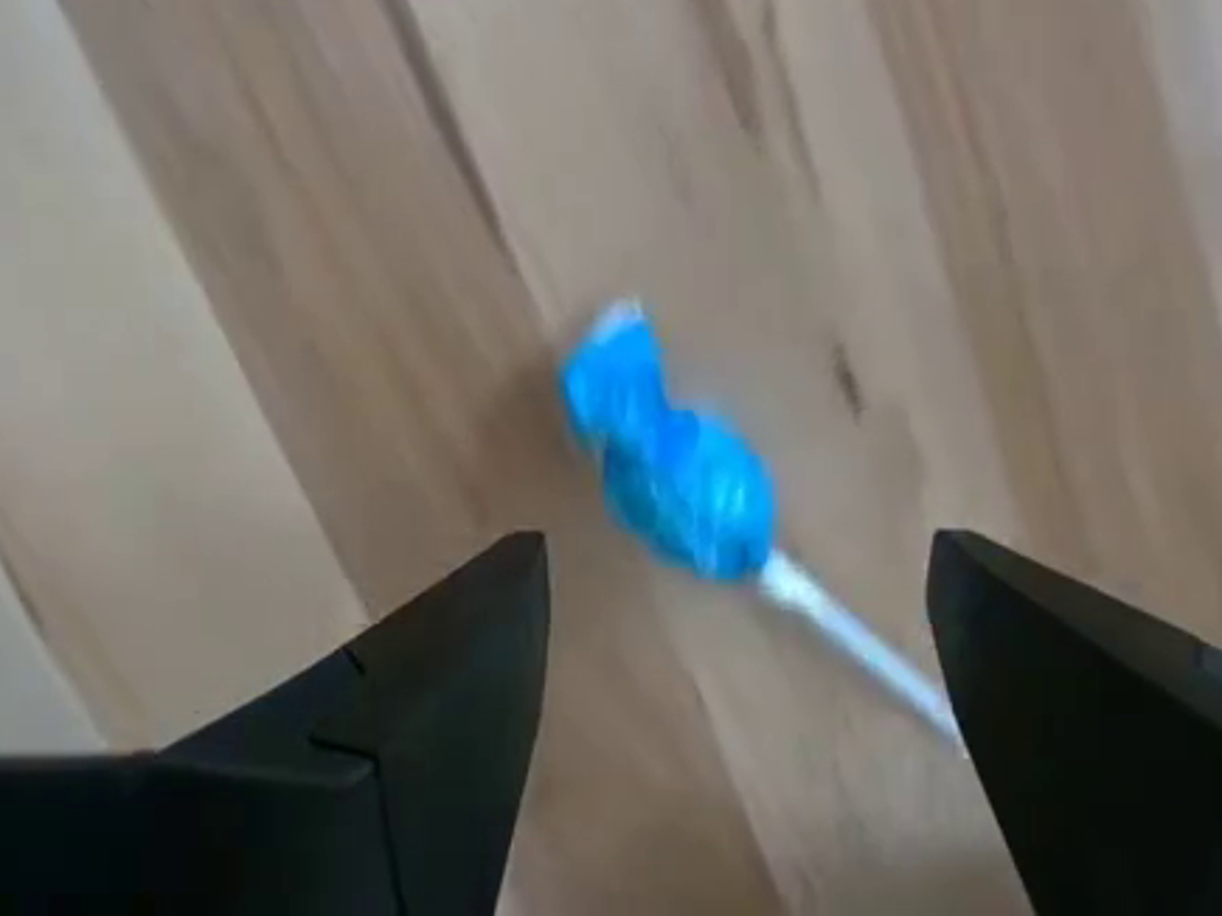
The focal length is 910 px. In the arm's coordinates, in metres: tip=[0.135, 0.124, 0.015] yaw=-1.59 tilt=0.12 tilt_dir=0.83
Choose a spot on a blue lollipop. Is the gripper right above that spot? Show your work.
Blue lollipop: at (672, 467)
Going straight down, the gripper lands at: (755, 529)
Error right in the image ~ -0.011 m
Error up in the image ~ 0.008 m
Image right, in the arm's axes = (cos(yaw), sin(yaw)) = (cos(-1.59), sin(-1.59)) = (-0.019, -1.000)
Image up, in the arm's axes = (-sin(yaw), cos(yaw)) = (1.000, -0.019)
Move = error right * image right + error up * image up = -0.011 * (-0.019, -1.000) + 0.008 * (1.000, -0.019) = (0.008, 0.011) m
New position = tip + move = (0.135, 0.124) + (0.008, 0.011) = (0.143, 0.135) m
Length of the move = sqrt(0.008**2 + 0.011**2) = 0.014 m
Lined up (within 0.02 m)? 0.014 < 0.02, so yes
